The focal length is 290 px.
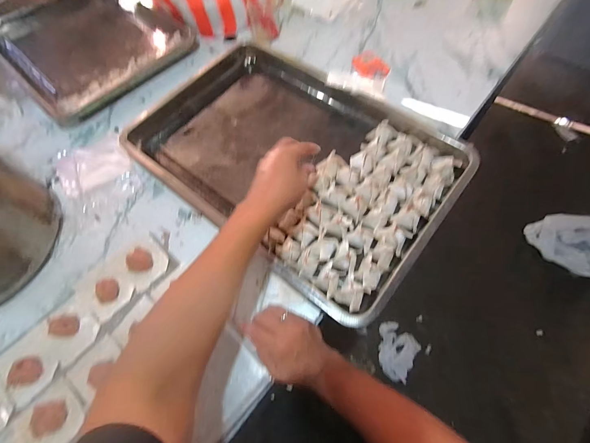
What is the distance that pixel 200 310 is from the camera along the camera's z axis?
11.08 inches

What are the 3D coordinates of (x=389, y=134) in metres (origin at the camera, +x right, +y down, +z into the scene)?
(0.186, -0.172, 0.567)

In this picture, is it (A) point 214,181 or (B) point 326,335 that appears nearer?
(A) point 214,181

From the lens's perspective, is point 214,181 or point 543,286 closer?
point 214,181

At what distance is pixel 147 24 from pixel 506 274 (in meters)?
1.614

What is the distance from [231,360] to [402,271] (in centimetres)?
28.6

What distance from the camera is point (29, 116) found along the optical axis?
669mm

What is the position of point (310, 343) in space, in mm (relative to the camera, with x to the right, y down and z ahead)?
(22, 171, 400)

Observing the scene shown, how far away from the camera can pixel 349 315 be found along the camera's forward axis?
1.355ft

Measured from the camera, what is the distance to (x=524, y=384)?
1.025 m

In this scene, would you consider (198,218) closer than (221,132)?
Yes

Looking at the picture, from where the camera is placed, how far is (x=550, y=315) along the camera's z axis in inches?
43.64

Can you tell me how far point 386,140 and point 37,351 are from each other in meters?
0.687

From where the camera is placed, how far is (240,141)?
60.2cm

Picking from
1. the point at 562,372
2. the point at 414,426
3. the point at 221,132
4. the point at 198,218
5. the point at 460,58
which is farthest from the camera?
the point at 562,372

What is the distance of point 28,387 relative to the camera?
0.418 metres

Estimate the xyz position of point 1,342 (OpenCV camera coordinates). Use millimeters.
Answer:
(-465, 192, 453)

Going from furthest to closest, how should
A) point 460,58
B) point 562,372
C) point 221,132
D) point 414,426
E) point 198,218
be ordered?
1. point 562,372
2. point 460,58
3. point 221,132
4. point 198,218
5. point 414,426

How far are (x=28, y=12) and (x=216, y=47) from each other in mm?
714

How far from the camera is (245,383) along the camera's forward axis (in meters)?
0.408

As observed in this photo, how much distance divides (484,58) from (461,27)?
0.470 feet

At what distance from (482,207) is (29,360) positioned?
151.9 centimetres

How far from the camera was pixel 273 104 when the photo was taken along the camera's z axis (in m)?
0.649
